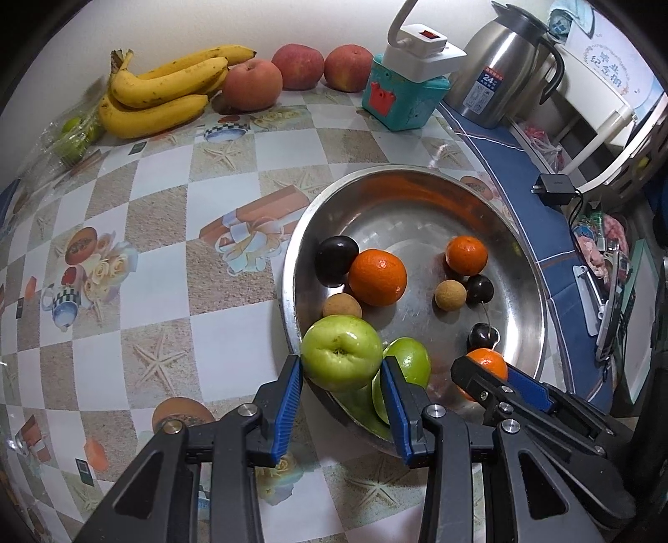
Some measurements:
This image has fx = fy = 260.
> I'm trying to tell which is farther from the camera, the spot at pixel [270, 292] or the spot at pixel [292, 161].
the spot at pixel [292, 161]
> Estimate the camera's range to the spot at pixel [478, 227]. (Unit: cm)
approx. 22.0 cm
> Say the depth of the spot at pixel [270, 202]. (Unit: cm)
approx. 19.8 cm
